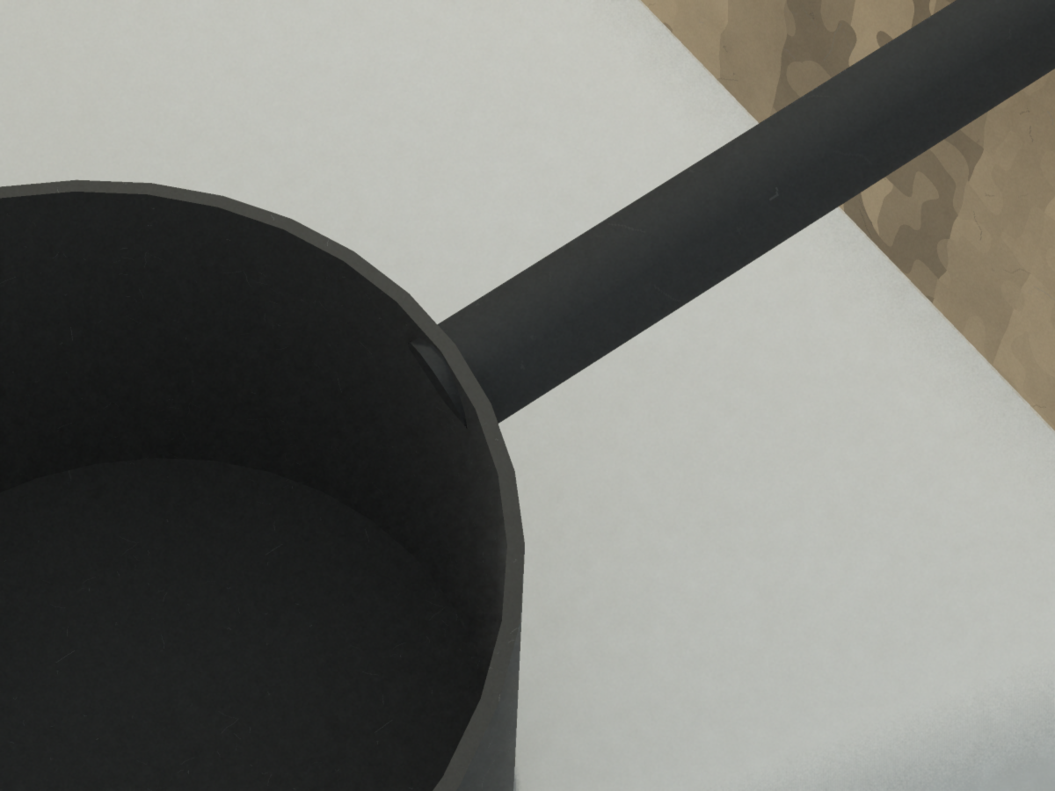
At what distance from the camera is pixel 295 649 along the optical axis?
0.390 m

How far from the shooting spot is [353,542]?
0.406 metres

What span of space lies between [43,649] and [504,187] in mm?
171

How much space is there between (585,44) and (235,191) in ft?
0.357

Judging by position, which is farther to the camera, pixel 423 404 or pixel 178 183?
pixel 178 183

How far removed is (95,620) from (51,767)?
0.115 feet

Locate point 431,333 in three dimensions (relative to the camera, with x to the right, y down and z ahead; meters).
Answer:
(-0.018, -0.011, 0.326)

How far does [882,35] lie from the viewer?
582mm

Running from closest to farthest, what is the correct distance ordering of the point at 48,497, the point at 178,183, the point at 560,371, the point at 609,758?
the point at 560,371 < the point at 609,758 < the point at 48,497 < the point at 178,183

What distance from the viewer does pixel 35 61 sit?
1.643 feet

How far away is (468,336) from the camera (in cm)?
32.5

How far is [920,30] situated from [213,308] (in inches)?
6.01

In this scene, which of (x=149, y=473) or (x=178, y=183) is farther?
(x=178, y=183)

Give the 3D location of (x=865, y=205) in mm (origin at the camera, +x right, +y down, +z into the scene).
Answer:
(121, -68, 638)

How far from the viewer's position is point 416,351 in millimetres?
329

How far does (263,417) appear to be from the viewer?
399 mm

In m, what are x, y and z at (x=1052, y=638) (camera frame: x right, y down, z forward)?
(0.117, 0.054, 0.396)

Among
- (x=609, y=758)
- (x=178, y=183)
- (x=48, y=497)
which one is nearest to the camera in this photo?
(x=609, y=758)

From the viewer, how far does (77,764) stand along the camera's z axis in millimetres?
375

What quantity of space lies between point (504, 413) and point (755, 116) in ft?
1.236

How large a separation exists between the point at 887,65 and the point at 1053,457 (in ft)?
0.419

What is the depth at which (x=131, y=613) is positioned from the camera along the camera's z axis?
0.396 metres
